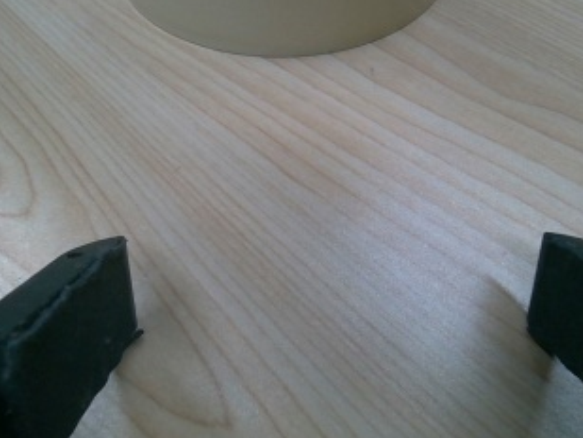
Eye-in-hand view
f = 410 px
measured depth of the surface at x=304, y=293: 3.9 in
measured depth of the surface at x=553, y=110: 5.0 in
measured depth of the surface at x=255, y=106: 5.0 in
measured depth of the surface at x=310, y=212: 4.4 in
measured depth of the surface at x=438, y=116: 4.9 in
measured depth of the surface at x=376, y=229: 4.3 in
